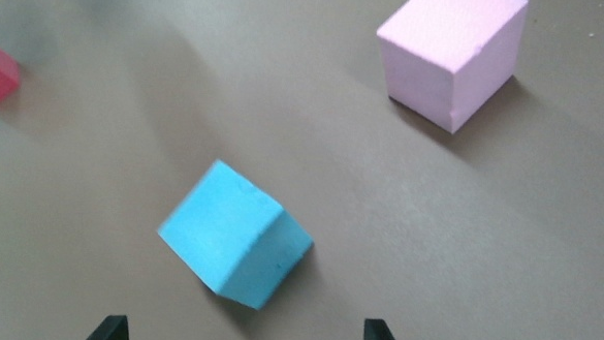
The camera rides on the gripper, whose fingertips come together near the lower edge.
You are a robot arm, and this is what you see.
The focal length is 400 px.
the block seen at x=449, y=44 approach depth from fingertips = 77mm
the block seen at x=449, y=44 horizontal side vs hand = right
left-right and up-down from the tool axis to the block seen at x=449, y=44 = 110mm right, 129mm up
